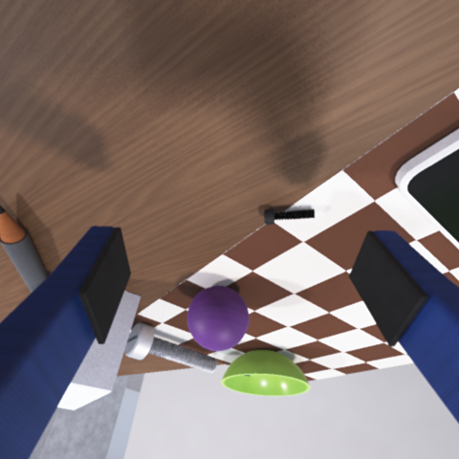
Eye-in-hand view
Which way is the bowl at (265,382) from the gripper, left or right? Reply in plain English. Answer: The lateral correction needed for the bowl at (265,382) is to the right.
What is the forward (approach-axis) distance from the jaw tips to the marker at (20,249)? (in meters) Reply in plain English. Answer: Depth-wise, along the approach, the marker at (20,249) lies in front of the fingers by 0.056 m.
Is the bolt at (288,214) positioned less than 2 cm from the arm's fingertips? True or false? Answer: False
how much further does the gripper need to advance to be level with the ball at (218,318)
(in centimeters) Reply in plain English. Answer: The along-axis distance from the fingertips to the ball at (218,318) works out to 3.4 cm.
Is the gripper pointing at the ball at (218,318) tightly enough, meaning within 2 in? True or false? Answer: False
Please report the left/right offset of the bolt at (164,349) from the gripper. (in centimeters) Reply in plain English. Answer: Compared with the fingertips, the bolt at (164,349) sits off to the side by 6.0 cm left.
